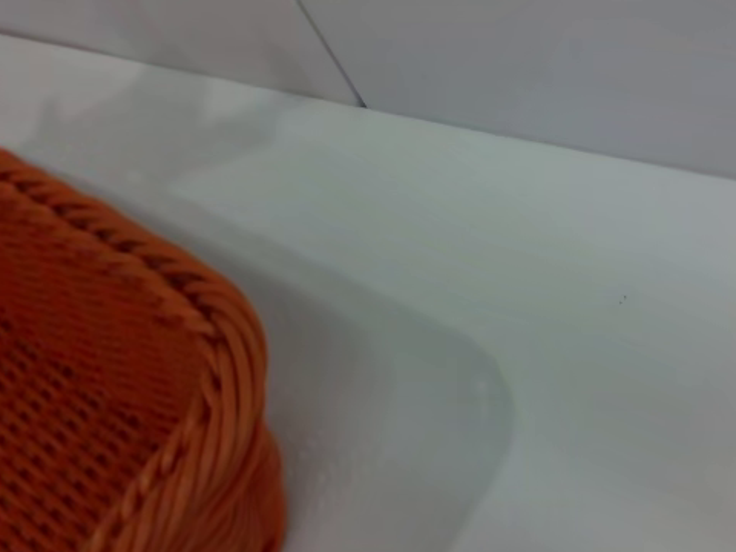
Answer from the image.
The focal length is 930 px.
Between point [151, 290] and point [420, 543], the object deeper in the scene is point [420, 543].
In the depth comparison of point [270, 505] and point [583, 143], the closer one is point [270, 505].
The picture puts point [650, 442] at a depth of 24.7 cm.
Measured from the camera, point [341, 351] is 30.9 cm away.
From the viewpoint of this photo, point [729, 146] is 27.1 cm away.
